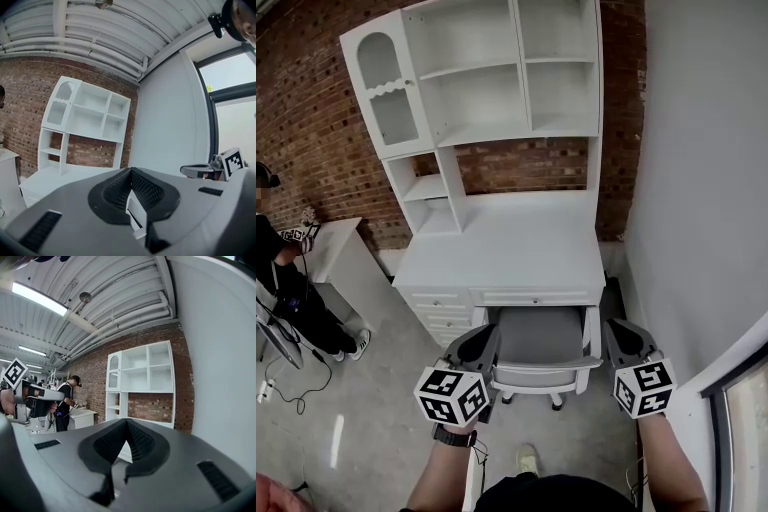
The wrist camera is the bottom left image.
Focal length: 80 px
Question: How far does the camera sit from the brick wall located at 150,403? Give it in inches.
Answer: about 45.5in

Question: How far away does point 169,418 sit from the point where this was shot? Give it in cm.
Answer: about 98.5cm

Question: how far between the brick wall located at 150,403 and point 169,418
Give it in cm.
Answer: about 37.2cm

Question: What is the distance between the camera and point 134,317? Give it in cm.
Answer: about 107.5cm

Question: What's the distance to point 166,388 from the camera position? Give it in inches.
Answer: about 38.8in

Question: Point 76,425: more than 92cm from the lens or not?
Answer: yes

